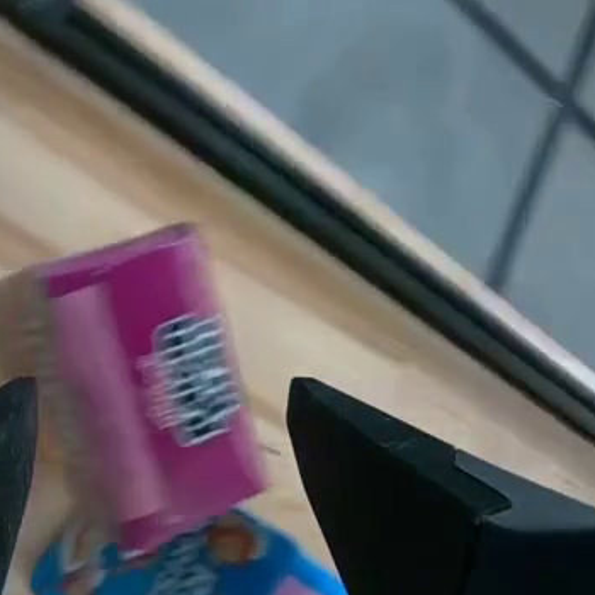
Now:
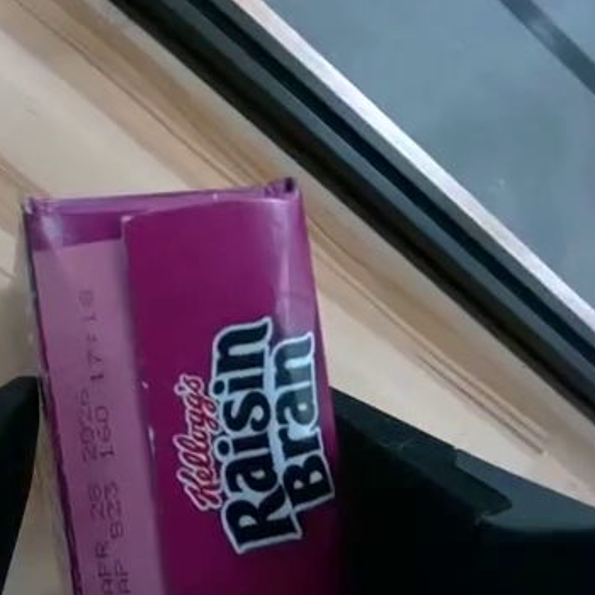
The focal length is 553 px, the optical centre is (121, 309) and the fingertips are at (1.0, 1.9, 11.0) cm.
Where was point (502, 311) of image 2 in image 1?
[381, 274]
